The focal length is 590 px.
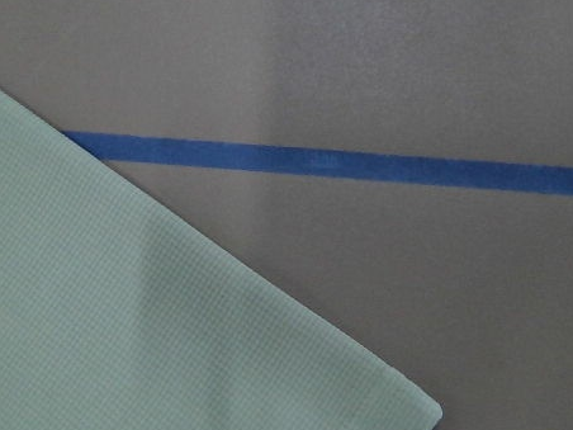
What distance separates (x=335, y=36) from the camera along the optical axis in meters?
0.224

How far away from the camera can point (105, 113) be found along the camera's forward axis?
0.752 ft

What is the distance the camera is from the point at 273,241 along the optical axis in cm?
21.7

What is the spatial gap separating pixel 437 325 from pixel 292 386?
57 millimetres

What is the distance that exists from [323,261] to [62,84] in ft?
0.400

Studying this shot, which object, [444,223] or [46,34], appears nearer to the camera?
[444,223]

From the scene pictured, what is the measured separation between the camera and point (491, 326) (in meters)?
0.206

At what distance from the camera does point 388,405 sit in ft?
0.678

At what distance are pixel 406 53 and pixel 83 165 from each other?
0.128m

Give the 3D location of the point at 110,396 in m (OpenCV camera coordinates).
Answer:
(-0.065, 0.067, 0.216)

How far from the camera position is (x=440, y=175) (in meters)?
0.214

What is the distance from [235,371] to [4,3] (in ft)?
0.556

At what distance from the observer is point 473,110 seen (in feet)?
0.706

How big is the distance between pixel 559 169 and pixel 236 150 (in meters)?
0.118

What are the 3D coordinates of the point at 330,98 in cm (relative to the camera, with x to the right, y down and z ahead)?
(1.6, -4.4, 22.1)

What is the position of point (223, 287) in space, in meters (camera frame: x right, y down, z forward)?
(-0.023, 0.027, 0.217)

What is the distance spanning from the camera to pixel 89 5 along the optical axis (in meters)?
0.234

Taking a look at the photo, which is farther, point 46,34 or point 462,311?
point 46,34

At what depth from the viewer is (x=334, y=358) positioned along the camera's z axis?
21.1 cm

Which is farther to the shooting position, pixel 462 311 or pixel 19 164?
pixel 19 164

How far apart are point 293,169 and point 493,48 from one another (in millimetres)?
86
